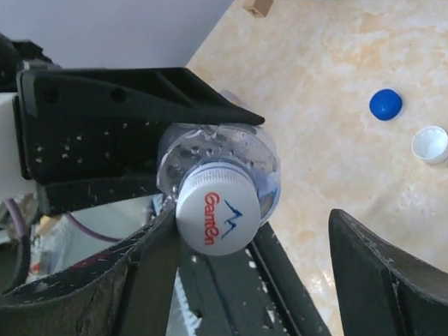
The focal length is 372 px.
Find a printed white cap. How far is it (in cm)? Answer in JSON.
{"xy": [218, 211], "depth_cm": 13.6}
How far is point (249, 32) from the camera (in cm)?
60.1
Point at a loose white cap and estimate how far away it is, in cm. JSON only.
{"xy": [430, 145], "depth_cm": 32.5}
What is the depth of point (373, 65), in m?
0.406
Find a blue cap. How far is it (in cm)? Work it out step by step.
Location: (386, 106)
Endpoints: (374, 115), (396, 93)
Apparent size = √((396 − 374)² + (115 − 93)²) = 31 px
Physical size ≈ 3.0 cm
Distance from the camera = focal length × physical size ÷ apparent size = 372 × 3.0 ÷ 31 = 36.0 cm
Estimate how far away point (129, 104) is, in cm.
20.1
